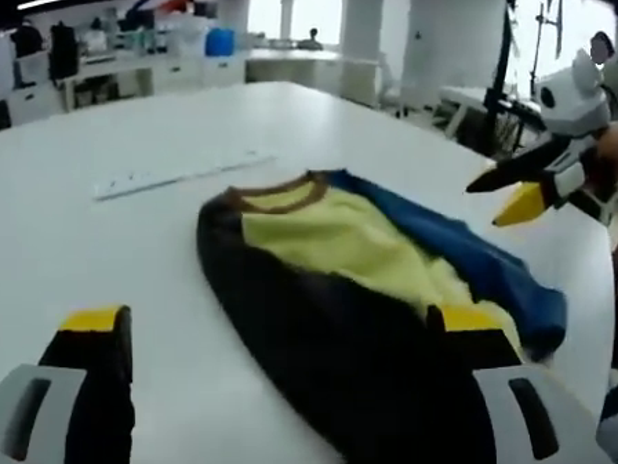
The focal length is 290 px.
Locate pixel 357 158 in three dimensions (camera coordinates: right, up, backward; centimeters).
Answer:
(8.6, 12.5, -49.2)

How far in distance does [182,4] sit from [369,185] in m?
6.294

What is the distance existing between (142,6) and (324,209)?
6254 millimetres

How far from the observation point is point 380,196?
366mm

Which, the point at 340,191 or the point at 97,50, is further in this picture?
the point at 97,50

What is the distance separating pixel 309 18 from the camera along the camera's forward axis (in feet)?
14.957

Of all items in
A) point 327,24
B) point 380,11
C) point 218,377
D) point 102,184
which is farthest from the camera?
point 327,24

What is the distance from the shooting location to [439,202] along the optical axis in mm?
395

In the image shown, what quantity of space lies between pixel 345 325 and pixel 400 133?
57.4 cm

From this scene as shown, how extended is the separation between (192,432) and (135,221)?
238 millimetres

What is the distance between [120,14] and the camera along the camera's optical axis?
138.61 inches

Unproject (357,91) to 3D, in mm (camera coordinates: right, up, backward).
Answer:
(656, 1740, -3378)

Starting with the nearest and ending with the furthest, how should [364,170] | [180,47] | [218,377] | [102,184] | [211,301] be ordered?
1. [218,377]
2. [211,301]
3. [102,184]
4. [364,170]
5. [180,47]

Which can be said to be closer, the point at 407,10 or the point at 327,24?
the point at 407,10

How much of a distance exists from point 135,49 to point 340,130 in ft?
17.910

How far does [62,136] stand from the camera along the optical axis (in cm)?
47.1

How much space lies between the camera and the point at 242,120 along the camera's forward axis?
599 mm

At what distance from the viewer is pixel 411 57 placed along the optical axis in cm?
401.2

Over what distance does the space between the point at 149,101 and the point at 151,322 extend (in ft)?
2.528

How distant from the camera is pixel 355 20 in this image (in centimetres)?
350.4

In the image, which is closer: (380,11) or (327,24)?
(380,11)

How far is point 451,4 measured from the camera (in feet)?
10.146

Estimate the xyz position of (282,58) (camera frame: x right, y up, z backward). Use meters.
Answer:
(-0.228, 1.628, -2.424)
